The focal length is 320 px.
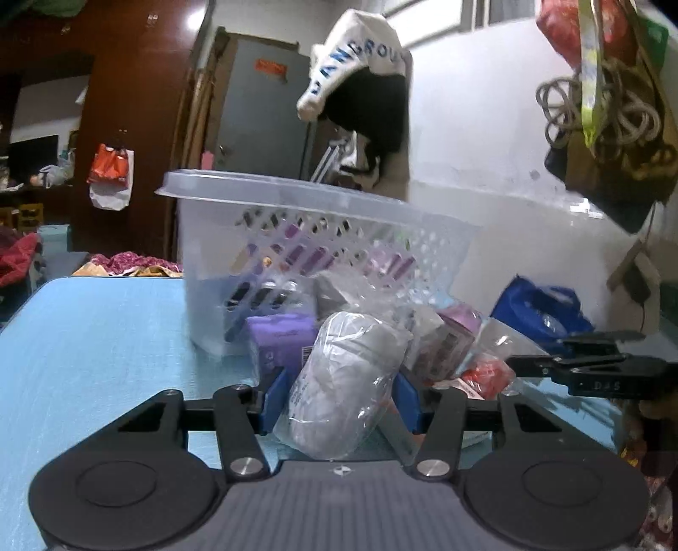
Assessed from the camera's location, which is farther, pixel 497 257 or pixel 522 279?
pixel 497 257

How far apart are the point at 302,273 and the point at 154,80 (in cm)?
231.1

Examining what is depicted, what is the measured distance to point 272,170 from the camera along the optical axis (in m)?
2.411

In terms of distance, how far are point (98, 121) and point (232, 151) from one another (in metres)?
1.125

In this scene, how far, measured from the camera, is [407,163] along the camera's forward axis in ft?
3.997

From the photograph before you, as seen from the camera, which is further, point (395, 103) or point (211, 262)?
point (395, 103)

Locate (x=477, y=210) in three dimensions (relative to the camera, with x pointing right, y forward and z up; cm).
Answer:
(43.2, 89.7, 28.7)

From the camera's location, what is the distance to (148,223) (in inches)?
73.87

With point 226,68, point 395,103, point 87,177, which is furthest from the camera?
point 226,68

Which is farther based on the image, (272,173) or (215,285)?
(272,173)

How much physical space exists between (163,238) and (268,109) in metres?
1.308

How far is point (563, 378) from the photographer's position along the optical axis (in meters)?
0.177

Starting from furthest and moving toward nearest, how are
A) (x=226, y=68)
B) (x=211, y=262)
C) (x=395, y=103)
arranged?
1. (x=226, y=68)
2. (x=395, y=103)
3. (x=211, y=262)

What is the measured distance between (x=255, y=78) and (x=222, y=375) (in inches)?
104.01

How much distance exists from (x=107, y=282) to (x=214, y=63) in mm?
2720

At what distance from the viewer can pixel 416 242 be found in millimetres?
240

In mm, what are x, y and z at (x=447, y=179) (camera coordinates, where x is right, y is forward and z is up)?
(381, 1013, 433)

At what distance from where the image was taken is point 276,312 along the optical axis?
0.737ft

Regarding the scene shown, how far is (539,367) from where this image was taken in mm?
202

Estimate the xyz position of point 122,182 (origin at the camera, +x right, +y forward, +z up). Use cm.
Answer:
(-146.4, 164.8, 80.3)

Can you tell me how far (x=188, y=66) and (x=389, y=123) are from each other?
1.588 m

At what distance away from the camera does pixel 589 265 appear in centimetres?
56.8

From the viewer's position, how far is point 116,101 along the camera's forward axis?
4.659 ft
